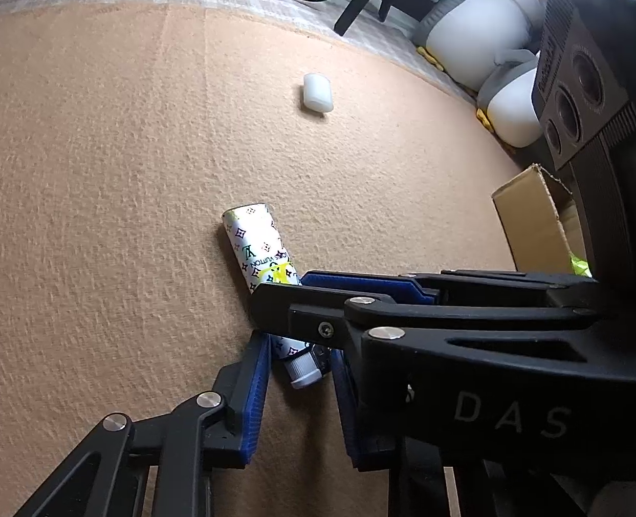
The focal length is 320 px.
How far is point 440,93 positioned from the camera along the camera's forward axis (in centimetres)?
35.2

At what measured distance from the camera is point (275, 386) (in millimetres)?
123

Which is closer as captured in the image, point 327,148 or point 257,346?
point 257,346

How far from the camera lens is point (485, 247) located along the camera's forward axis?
0.252 m

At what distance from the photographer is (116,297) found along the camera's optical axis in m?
0.103

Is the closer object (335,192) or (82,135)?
(82,135)

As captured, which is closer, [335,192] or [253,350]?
[253,350]

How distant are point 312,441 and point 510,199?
292 millimetres

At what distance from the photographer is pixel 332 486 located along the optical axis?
0.116m

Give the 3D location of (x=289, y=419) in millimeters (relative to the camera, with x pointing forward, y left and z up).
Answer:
(120, 11, -68)

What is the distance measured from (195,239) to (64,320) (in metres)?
0.067

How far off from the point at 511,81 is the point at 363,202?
0.369 metres

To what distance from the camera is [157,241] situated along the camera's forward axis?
0.391 ft

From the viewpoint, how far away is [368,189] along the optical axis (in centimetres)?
19.7

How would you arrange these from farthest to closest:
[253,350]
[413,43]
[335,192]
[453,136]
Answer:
[413,43], [453,136], [335,192], [253,350]

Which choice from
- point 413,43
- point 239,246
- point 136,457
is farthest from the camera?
point 413,43

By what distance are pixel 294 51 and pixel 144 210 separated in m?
0.195

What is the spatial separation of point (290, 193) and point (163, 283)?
0.081m

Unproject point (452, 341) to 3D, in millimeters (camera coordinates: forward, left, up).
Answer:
(57, -27, -16)

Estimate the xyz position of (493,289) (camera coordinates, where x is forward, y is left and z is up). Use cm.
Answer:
(10.6, -6.7, -1.2)

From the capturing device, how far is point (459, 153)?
29.9cm

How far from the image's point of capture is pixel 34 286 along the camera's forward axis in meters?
0.085

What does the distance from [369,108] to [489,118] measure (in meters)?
0.281
